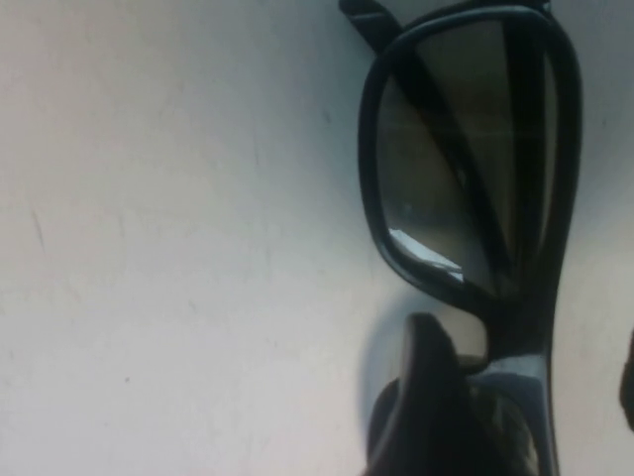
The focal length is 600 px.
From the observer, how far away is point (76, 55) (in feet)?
0.47

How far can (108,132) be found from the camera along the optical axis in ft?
0.49

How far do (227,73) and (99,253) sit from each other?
57mm

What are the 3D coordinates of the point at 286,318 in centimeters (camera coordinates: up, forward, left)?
(-1.9, 16.7, 0.8)

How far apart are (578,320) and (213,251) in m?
0.10

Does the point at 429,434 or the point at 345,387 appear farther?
the point at 345,387

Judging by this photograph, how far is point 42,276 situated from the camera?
0.16 meters

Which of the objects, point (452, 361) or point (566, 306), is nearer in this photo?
point (452, 361)

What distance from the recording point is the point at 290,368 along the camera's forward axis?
172mm

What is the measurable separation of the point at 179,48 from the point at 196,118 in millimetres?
17

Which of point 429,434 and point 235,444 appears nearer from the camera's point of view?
point 429,434

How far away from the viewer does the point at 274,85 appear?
149 mm

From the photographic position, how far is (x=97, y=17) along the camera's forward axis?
5.60 inches

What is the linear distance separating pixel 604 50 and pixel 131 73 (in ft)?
0.38

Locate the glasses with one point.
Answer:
(467, 169)

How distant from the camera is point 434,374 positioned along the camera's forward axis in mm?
82

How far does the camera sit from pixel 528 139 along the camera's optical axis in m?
0.14

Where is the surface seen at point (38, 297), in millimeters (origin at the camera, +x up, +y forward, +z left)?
(-12, 161, 73)
